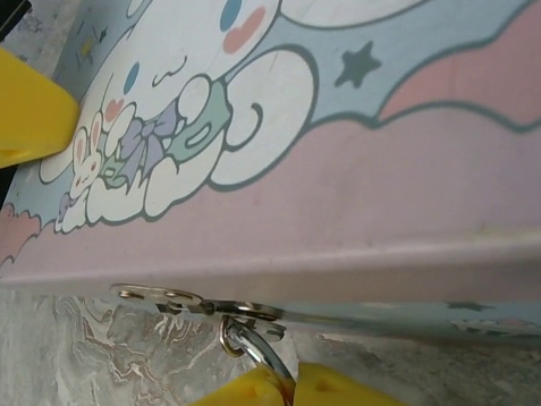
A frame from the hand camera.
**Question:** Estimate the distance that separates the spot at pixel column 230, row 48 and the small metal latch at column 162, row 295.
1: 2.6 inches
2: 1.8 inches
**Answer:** 2

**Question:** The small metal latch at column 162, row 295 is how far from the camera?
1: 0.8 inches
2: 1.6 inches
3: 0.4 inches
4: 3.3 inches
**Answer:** 4

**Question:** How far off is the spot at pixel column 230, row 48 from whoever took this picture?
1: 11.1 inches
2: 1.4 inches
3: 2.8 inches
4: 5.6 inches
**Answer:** 3

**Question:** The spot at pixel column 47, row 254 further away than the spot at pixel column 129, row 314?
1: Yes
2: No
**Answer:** 2

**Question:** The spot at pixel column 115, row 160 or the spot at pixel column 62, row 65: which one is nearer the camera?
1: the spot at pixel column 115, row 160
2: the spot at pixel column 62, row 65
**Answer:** 1

